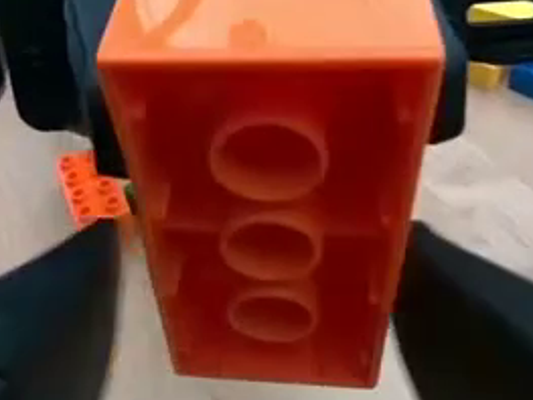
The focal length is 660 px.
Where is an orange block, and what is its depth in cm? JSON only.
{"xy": [272, 53], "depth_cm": 6.4}
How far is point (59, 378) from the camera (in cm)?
7.1
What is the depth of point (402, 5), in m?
0.067
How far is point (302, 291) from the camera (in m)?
0.086
